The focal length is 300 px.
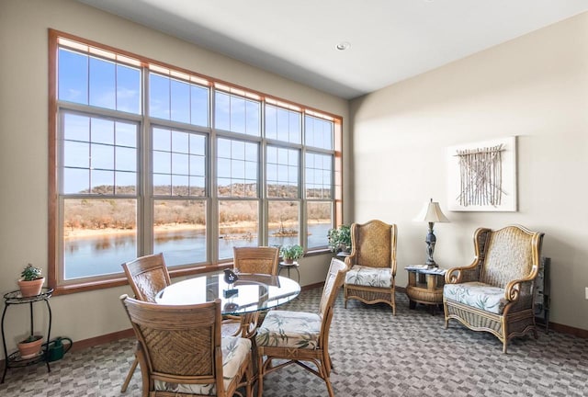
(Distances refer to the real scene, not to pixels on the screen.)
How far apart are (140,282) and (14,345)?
4.63 feet

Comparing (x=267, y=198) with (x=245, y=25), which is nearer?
(x=245, y=25)

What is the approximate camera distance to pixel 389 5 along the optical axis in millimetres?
3072

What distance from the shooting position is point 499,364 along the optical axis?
8.77ft

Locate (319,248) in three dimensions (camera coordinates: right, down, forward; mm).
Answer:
(448, 887, 5359)

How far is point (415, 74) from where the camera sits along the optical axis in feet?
15.5

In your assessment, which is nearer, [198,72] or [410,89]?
[198,72]

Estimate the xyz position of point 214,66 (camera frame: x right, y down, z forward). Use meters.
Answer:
(-1.06, -1.75, 4.02)

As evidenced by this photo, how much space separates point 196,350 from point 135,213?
2402 mm

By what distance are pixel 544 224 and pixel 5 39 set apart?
5.76 m

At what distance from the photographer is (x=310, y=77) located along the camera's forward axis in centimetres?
484

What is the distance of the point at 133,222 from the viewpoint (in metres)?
3.43

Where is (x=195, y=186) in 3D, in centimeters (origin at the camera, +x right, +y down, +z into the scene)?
(-128, -16, 392)

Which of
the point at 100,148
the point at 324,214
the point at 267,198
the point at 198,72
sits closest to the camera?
the point at 100,148

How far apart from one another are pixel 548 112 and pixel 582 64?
21.0 inches

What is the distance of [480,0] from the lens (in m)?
3.00

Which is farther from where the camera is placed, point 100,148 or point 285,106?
point 285,106

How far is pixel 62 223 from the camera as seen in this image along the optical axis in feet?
9.79

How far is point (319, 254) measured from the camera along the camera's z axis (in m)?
5.23

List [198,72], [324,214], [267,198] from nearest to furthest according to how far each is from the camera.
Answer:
[198,72] < [267,198] < [324,214]

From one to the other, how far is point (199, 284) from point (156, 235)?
130 centimetres

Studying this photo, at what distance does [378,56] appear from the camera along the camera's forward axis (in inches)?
162

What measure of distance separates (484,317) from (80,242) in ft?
13.8
